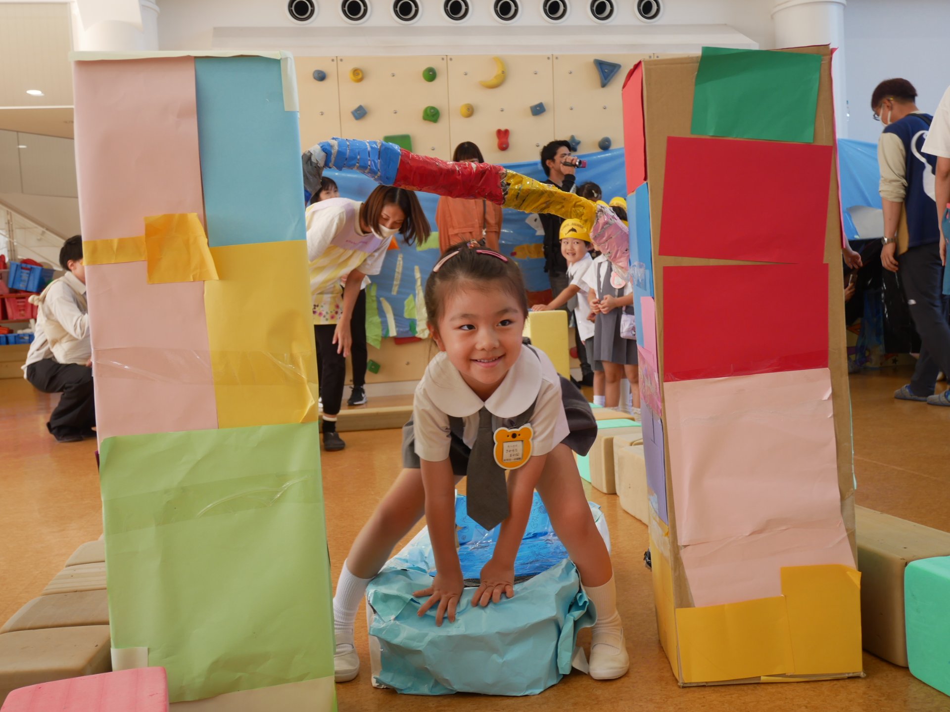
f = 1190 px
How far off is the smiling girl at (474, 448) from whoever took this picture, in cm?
219.1 cm from the camera.
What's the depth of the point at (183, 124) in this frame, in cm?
181.2 cm from the camera.
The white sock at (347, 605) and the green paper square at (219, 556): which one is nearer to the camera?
The green paper square is closer to the camera.
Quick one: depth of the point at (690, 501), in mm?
2061 mm, roughly.
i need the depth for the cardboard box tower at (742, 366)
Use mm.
2063 mm or so.
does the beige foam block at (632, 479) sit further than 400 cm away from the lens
No
